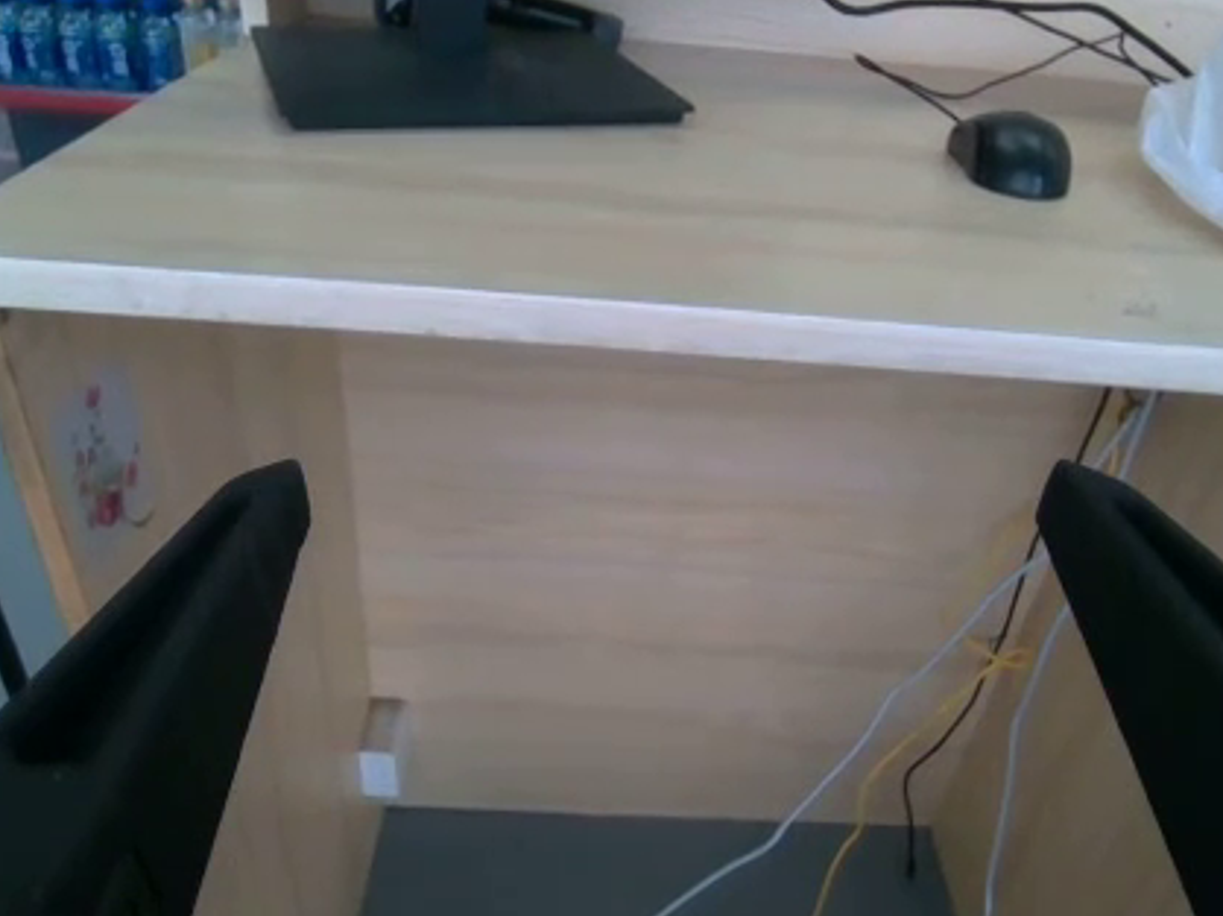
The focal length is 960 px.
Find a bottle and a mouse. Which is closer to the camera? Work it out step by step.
Bottle: at (48, 62), depth ≈ 169.0 cm
Mouse: at (1010, 150), depth ≈ 49.1 cm
Depths: 49.1 < 169.0
Closer: mouse
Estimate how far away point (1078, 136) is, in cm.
59.6
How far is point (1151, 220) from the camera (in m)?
0.477
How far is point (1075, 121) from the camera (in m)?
0.628
